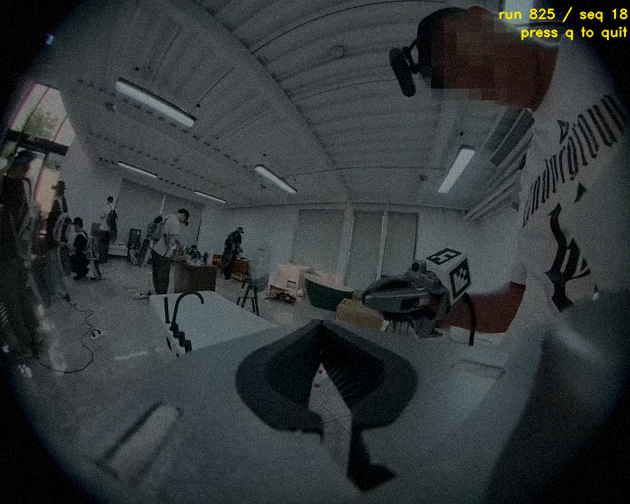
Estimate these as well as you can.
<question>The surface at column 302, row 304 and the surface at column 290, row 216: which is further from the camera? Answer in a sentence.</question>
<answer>That's the surface at column 290, row 216.</answer>
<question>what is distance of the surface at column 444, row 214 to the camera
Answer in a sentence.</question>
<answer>That's 2.95 m.</answer>
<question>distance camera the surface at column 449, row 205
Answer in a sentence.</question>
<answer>That's 2.73 m.</answer>
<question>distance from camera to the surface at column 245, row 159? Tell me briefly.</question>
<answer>Around 2.74 m.</answer>
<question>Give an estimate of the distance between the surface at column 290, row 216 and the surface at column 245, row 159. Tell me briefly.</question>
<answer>Around 2.27 m, point to point.</answer>
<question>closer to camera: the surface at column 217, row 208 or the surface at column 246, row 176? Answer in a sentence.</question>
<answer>The closer one is the surface at column 246, row 176.</answer>
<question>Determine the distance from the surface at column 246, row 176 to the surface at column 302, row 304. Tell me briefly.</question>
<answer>Estimated: 3.37 m.</answer>
